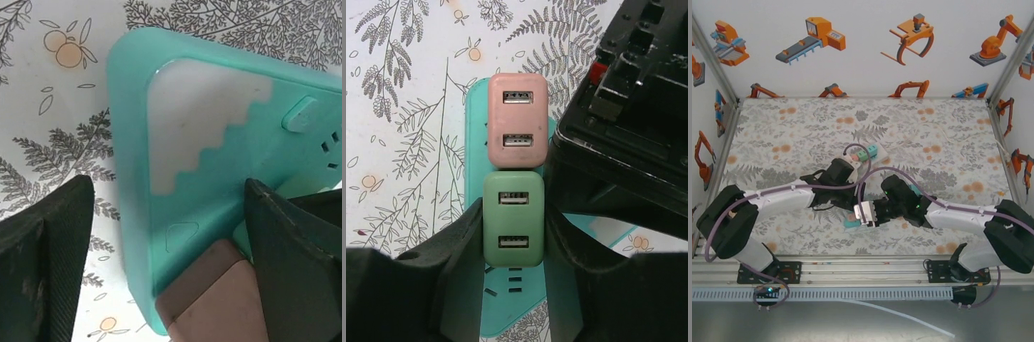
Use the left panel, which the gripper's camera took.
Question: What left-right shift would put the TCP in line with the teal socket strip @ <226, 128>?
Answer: Right: 2.0 centimetres.

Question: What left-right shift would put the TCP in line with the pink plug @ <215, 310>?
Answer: Right: 1.7 centimetres.

